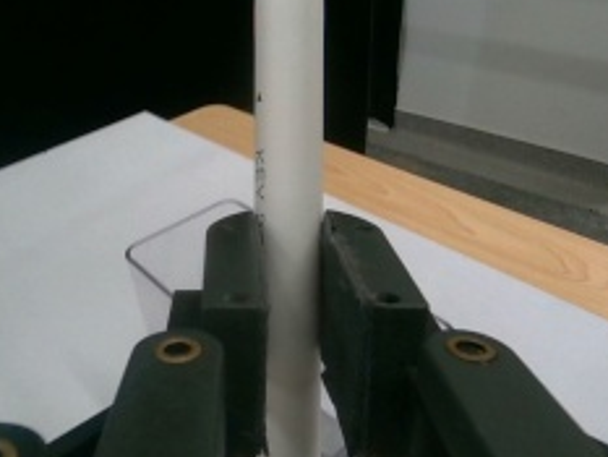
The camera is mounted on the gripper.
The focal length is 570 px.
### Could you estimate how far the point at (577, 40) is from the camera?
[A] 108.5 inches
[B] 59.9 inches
[B] 59.9 inches

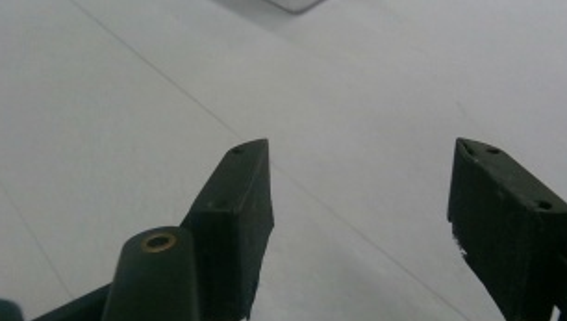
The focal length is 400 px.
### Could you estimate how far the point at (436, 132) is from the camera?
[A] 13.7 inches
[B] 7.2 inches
[B] 7.2 inches

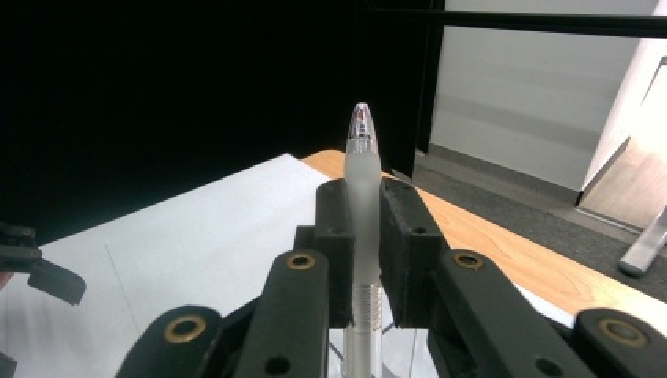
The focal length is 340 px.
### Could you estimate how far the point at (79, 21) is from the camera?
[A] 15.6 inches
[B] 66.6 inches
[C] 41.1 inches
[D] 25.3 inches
[D] 25.3 inches

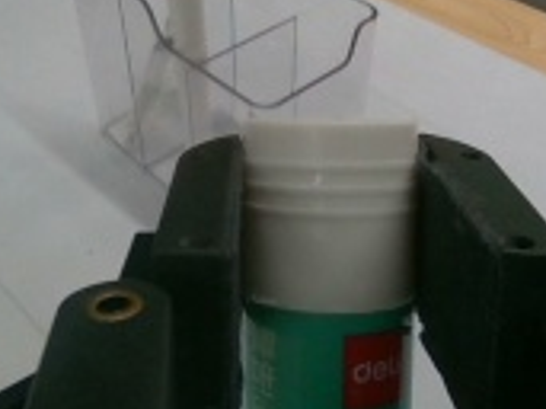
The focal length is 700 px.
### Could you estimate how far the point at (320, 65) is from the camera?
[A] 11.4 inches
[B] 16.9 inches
[A] 11.4 inches

